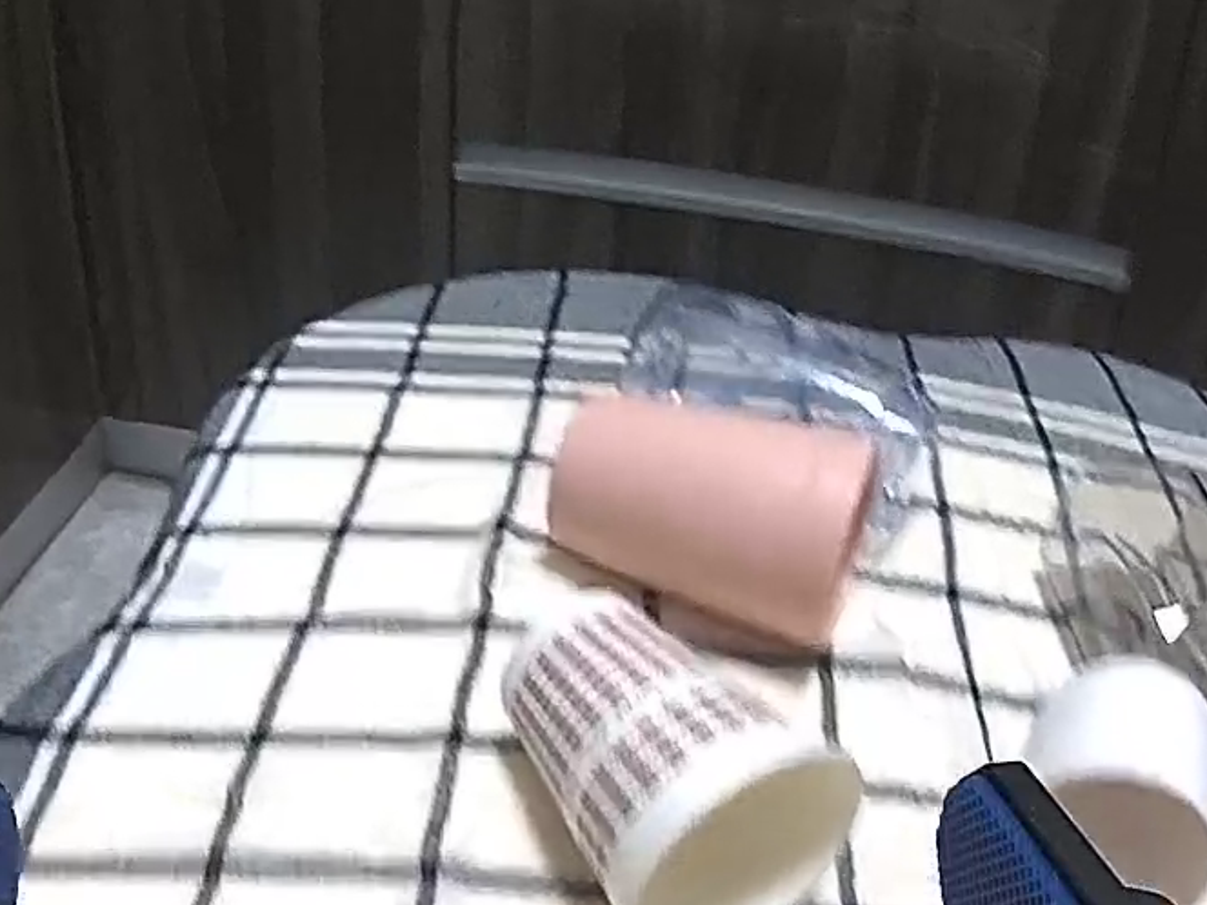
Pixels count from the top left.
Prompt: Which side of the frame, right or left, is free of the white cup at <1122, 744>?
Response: Left.

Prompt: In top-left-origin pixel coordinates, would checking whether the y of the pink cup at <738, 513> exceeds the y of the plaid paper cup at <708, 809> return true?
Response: No.

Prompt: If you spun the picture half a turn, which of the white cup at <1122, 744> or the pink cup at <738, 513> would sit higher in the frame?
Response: The white cup.

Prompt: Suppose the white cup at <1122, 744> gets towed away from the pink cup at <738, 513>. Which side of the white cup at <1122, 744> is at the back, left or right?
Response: Left.

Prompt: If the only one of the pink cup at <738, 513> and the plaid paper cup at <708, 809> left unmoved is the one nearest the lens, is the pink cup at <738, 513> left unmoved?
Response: No.

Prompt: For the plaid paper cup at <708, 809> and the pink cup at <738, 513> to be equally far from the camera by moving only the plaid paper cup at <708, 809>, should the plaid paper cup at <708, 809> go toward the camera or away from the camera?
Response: Away from the camera.

